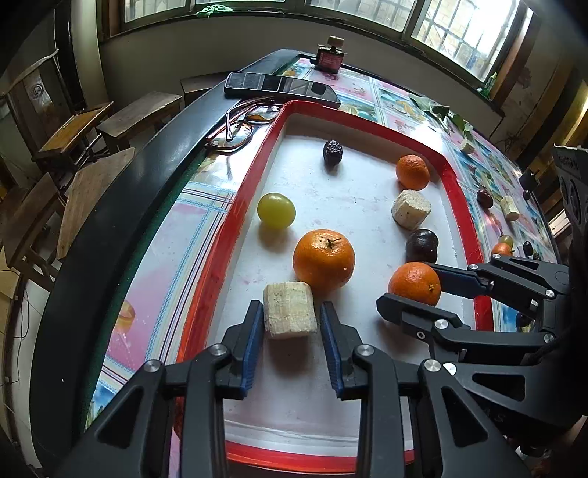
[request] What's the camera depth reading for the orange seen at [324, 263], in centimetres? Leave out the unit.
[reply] 11.6
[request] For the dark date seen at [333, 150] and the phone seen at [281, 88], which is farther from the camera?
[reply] phone
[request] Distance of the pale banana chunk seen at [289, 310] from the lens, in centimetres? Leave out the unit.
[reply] 10.5
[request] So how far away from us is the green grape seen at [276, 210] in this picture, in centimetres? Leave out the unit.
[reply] 14.2
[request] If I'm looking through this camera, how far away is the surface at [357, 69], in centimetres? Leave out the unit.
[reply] 42.3
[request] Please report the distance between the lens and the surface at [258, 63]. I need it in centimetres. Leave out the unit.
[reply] 34.0
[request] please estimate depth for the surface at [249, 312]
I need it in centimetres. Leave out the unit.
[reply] 10.5
